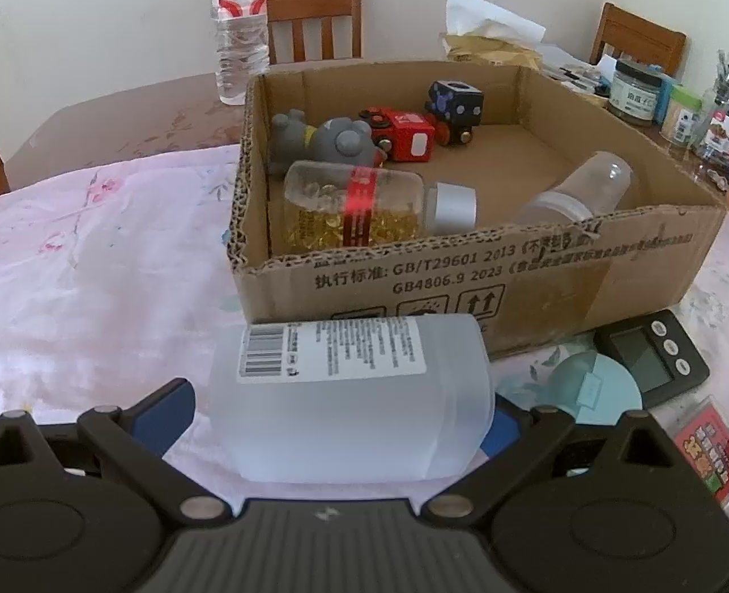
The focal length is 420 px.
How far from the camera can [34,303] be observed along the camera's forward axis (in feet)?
0.670

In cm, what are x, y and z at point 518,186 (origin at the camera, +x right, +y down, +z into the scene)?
(11.3, -7.9, 28.7)

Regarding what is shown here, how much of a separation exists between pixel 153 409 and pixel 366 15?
4.209 ft

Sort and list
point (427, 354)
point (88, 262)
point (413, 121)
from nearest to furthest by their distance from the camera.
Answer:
1. point (427, 354)
2. point (88, 262)
3. point (413, 121)

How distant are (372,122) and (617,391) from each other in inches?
9.22

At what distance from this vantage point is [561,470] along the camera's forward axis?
88 mm

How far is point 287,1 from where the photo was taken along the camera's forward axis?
0.938 metres

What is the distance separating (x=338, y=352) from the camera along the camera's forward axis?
0.399ft

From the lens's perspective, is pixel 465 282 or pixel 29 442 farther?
pixel 465 282

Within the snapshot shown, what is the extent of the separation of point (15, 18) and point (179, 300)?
4.361 feet

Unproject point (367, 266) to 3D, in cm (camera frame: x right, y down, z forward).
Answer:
(0.1, -0.9, 13.3)

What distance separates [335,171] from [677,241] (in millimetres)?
176

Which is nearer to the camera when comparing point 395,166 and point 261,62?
point 395,166

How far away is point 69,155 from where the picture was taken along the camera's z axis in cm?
36.2

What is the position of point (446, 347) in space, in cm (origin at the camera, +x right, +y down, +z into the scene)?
(2.5, 1.5, 12.4)

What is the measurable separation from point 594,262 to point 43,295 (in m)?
0.302

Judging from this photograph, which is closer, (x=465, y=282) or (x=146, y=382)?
(x=465, y=282)

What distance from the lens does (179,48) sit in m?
0.978

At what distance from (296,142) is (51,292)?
186 mm

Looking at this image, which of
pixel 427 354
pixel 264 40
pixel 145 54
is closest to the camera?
pixel 427 354

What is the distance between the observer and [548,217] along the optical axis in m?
0.180

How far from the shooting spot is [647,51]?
0.952 meters

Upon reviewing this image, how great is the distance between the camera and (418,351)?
0.401ft
